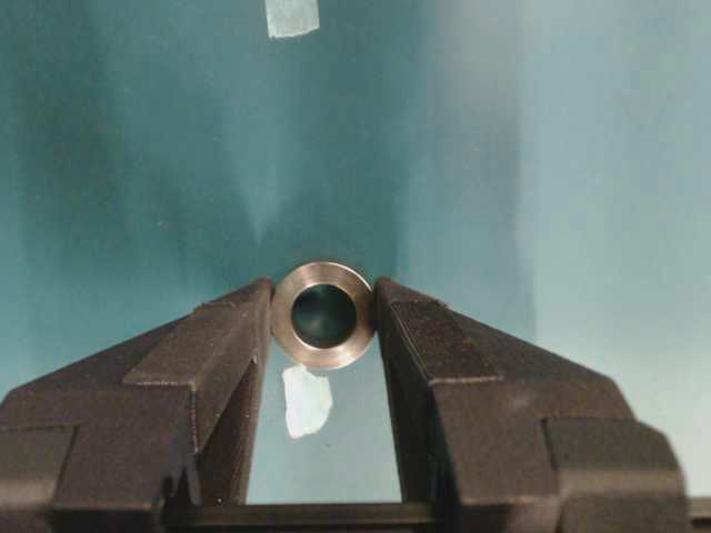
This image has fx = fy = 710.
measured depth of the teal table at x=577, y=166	16.5 cm.
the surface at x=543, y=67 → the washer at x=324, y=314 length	7.8 cm.
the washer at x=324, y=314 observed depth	17.4 cm.
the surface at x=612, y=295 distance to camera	16.9 cm.
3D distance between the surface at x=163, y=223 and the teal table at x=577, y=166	9.8 cm.
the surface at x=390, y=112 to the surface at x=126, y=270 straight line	7.2 cm.
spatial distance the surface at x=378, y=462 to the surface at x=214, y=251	6.5 cm.
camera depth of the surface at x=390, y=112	16.3 cm.
